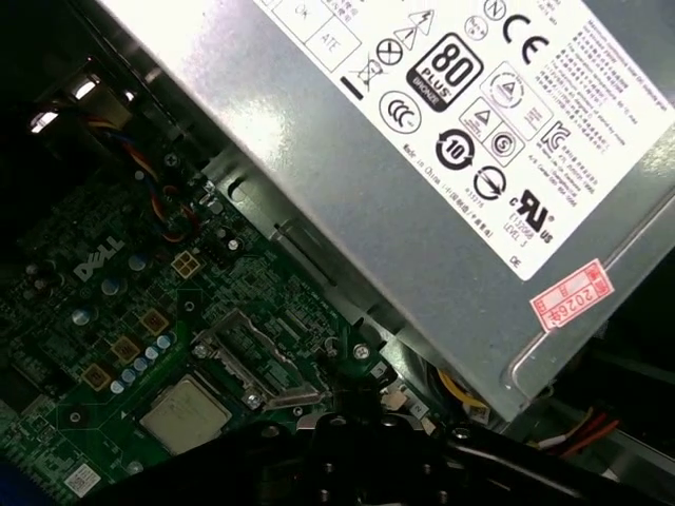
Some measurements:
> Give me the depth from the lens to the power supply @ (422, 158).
around 7.0 cm
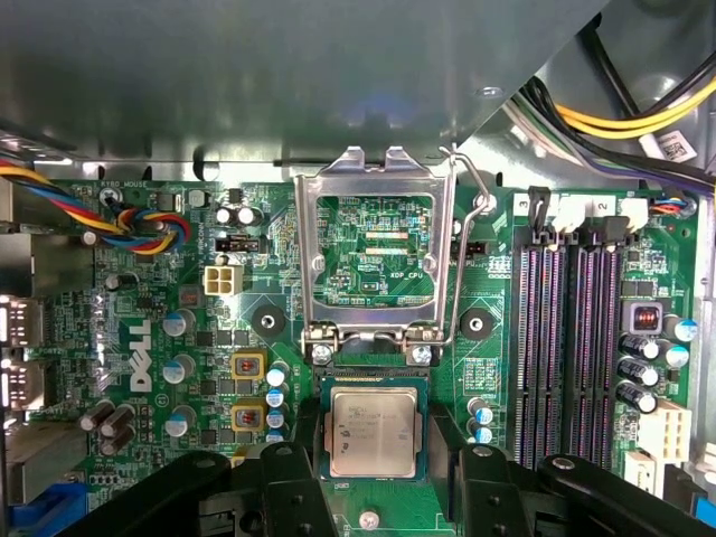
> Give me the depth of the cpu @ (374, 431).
around 15.3 cm
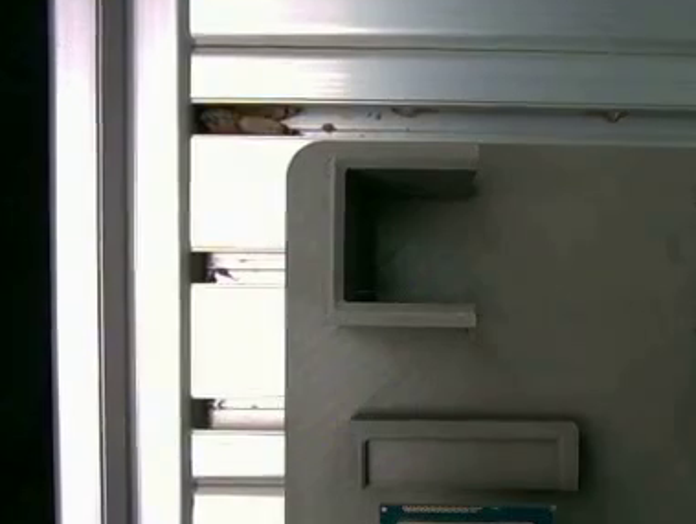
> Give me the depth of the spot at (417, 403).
around 18.9 cm
